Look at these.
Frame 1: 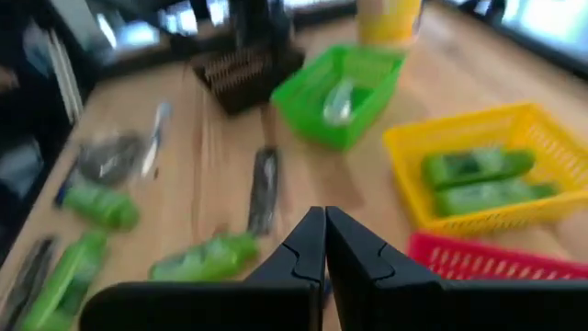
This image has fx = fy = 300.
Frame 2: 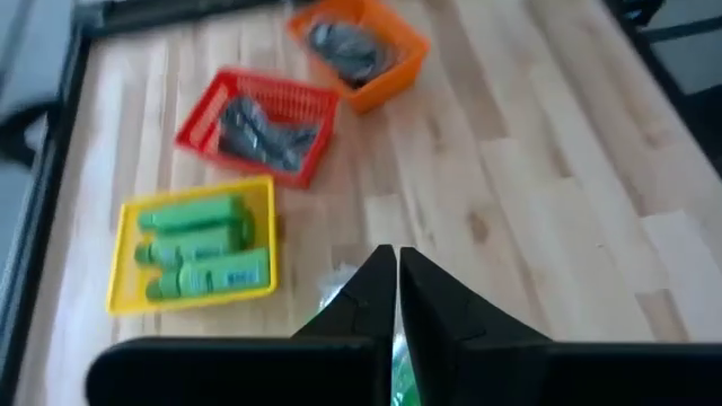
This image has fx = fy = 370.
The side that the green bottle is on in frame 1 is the left.
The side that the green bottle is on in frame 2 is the left.
